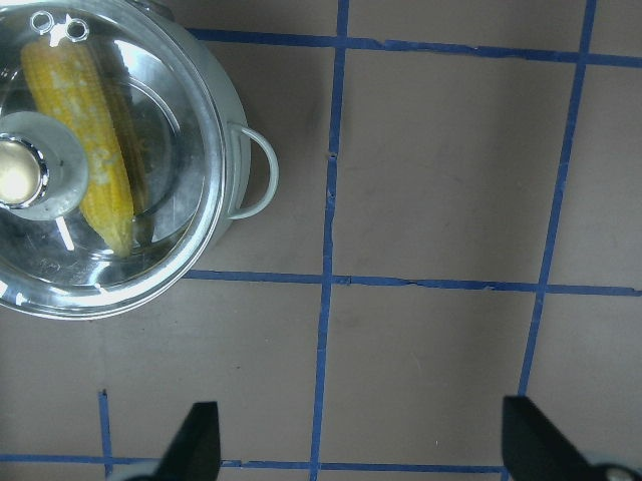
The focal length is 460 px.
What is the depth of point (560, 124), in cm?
46.6
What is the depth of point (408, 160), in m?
0.47
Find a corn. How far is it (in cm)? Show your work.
Location: (85, 130)
Edges: (50, 45), (130, 247)
Size in the image = √((130 − 50)² + (247 − 45)²) = 217 px
Real size ≈ 16.9 cm
Depth = focal length × real size ÷ size in the image = 460 × 16.9 ÷ 217 = 35.8 cm
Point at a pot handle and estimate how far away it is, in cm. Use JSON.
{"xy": [259, 172], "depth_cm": 46.7}
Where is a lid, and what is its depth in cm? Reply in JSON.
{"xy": [159, 211], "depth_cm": 41.9}
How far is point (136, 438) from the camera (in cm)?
54.0
